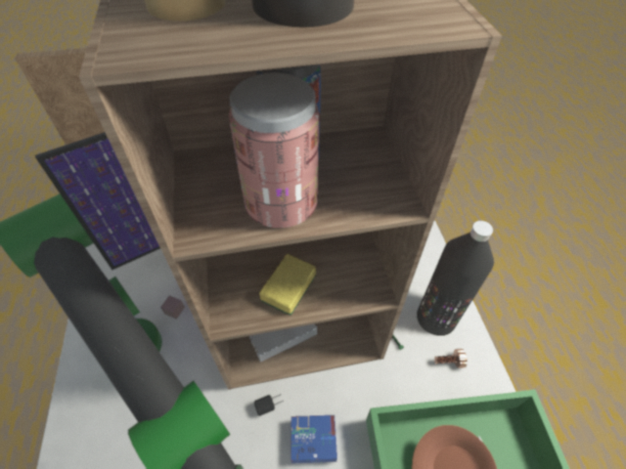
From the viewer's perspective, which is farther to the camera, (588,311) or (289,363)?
(588,311)

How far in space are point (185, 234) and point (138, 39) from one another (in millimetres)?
221

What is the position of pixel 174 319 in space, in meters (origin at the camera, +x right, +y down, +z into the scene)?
(-0.303, 0.185, 0.902)

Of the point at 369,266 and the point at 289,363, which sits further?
the point at 289,363

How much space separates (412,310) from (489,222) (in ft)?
4.715

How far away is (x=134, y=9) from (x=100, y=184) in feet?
1.428

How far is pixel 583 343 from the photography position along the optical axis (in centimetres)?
173.7

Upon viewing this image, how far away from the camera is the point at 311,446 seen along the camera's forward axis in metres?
0.718

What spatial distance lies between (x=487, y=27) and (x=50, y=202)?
1.776 ft

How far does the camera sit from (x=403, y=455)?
73.5 cm

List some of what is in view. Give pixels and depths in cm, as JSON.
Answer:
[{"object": "box", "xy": [313, 439], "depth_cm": 72.5}, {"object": "jar", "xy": [276, 148], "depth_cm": 38.7}, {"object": "bottle", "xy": [456, 280], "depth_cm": 71.9}, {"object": "sponge", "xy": [288, 284], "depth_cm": 66.0}]

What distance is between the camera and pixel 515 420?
2.534 ft

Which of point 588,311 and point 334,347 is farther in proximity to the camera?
point 588,311

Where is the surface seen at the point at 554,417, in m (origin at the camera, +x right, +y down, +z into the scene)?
(0.908, 0.691, 1.552)

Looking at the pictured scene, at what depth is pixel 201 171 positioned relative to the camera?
54.6cm

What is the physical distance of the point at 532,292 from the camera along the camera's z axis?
1.889 meters

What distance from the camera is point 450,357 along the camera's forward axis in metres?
0.825

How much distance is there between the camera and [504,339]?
1.746 m
